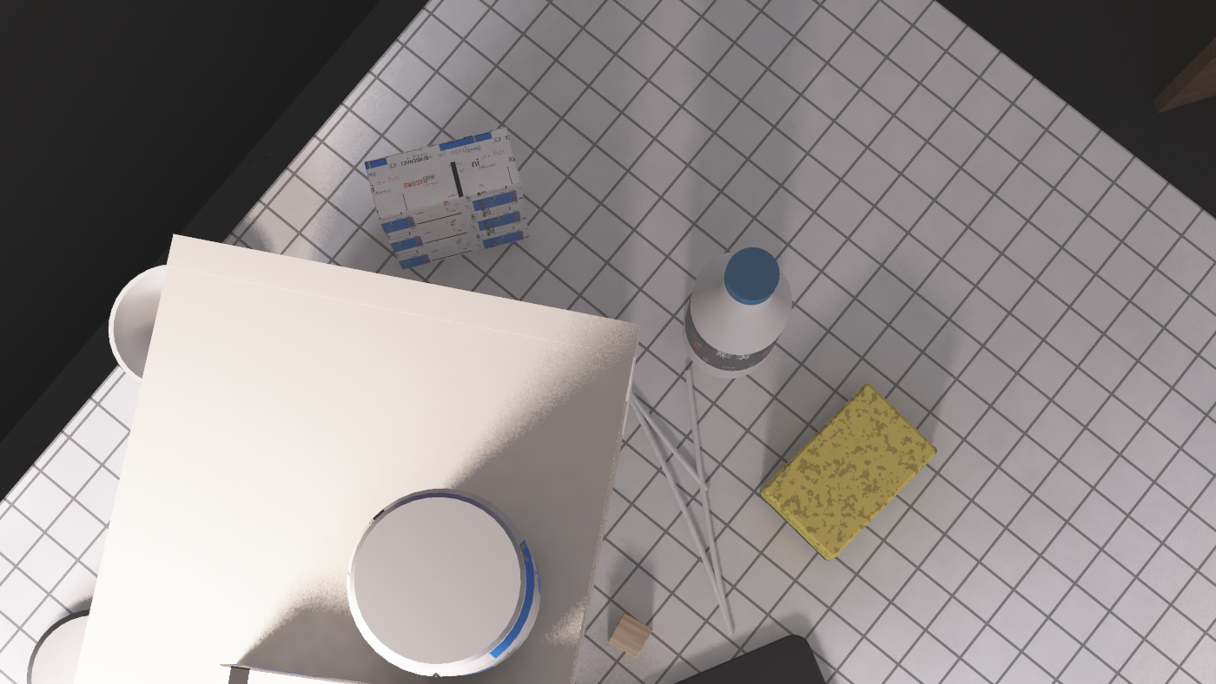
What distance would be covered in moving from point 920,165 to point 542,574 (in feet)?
1.78

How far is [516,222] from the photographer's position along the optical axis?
4.742ft

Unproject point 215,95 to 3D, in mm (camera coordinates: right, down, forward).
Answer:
(-359, -227, 2098)

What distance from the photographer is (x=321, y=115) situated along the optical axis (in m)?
2.33

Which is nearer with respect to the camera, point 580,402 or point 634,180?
point 580,402

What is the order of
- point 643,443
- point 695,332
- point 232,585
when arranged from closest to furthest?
point 232,585 < point 695,332 < point 643,443

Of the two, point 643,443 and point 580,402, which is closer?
point 580,402

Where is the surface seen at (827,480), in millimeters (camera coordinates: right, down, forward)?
(139, 88, 1451)

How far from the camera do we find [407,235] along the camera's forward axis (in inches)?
55.11

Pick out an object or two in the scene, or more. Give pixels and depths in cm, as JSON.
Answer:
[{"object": "cube", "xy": [630, 635], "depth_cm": 145.1}, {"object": "bottle", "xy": [736, 312], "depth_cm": 131.7}]

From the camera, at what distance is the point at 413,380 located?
1.10m

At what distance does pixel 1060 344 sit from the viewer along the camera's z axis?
59.08 inches

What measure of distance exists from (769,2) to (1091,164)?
9.44 inches

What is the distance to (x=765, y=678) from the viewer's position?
4.793 ft

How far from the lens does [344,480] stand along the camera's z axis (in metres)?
1.09

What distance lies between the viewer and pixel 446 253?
148.5 centimetres

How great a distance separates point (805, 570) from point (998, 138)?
315 millimetres

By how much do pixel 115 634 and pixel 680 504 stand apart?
49.0 centimetres
